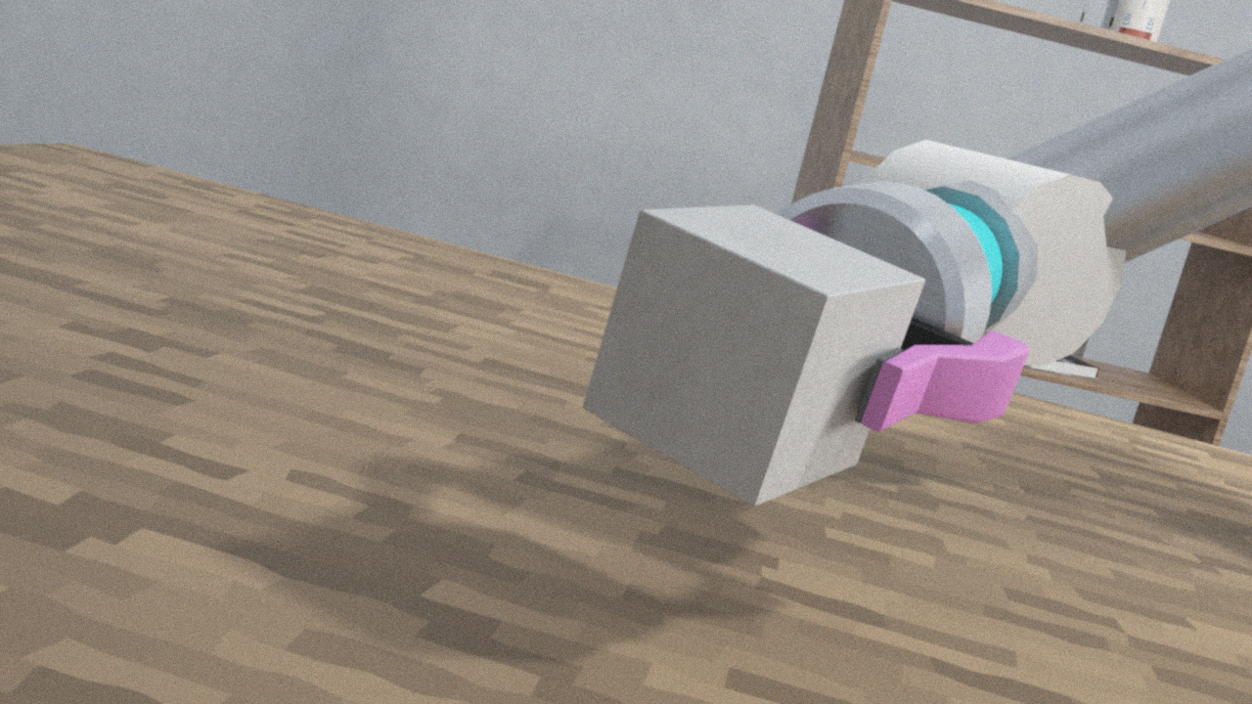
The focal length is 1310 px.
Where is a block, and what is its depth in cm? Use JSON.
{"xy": [746, 345], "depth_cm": 32.5}
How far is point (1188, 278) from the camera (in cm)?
231.9
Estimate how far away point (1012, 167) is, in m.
0.550
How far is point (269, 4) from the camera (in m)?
3.731
